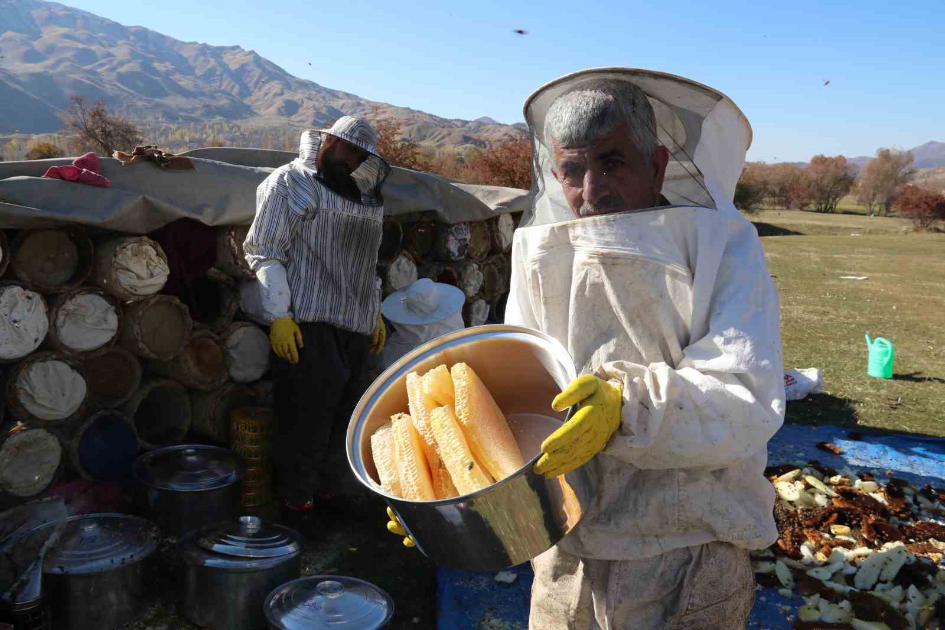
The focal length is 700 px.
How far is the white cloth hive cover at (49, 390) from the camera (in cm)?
333.8
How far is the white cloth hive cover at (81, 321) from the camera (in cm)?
345.9
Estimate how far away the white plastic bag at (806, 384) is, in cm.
606.2
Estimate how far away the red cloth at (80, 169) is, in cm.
349.6
